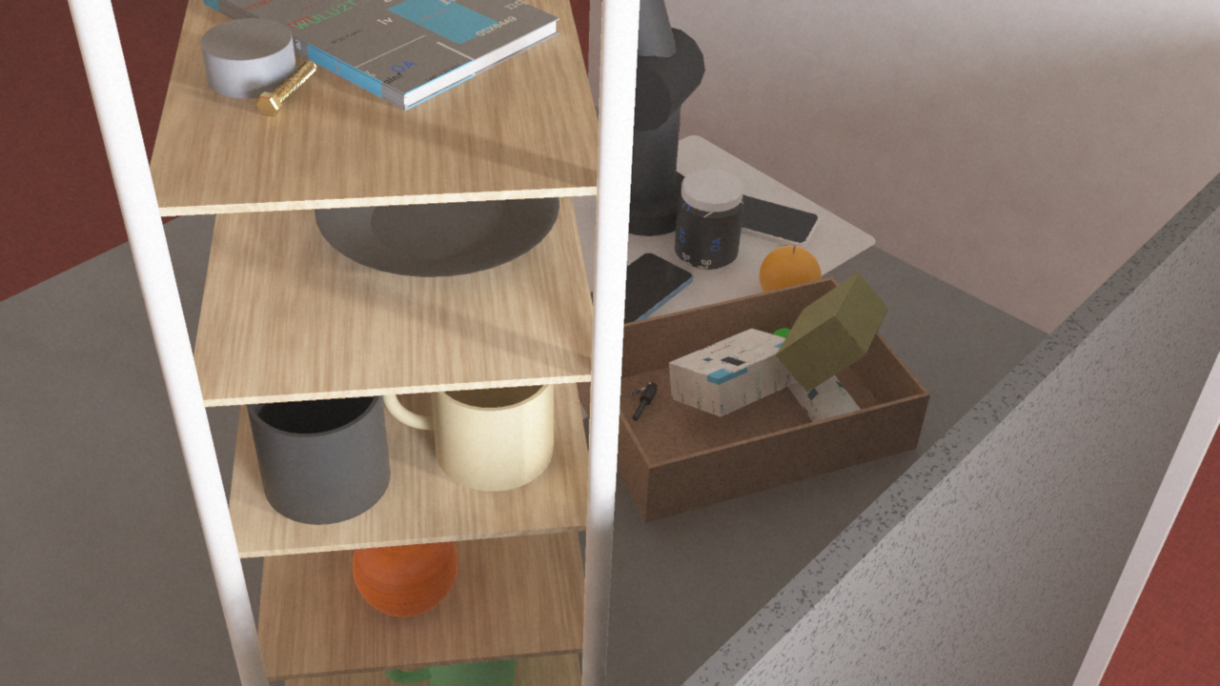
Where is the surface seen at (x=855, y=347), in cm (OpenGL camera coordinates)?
(23.4, -0.4, -126.2)

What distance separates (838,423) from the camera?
1.276 metres

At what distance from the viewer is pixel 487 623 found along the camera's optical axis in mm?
994

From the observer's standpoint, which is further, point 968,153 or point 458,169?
point 968,153

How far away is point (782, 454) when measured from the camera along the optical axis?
1274mm

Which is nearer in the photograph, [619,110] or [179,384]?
[619,110]

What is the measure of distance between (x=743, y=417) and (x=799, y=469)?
99mm

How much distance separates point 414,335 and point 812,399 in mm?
619

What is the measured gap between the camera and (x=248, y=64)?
2.480ft

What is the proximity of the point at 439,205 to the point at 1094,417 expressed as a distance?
54.4cm

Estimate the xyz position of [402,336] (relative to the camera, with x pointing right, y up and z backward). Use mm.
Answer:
(-129, 4, -823)

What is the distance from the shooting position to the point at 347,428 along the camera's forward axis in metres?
0.837

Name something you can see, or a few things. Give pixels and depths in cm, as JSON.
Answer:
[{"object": "block", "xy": [832, 332], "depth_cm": 126.4}, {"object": "cylinder", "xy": [248, 57], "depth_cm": 75.7}]

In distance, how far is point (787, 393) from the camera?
1.402m

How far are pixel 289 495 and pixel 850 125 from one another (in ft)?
3.755

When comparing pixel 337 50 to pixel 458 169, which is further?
pixel 337 50

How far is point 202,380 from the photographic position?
2.580 feet

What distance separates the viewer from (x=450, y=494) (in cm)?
90.8
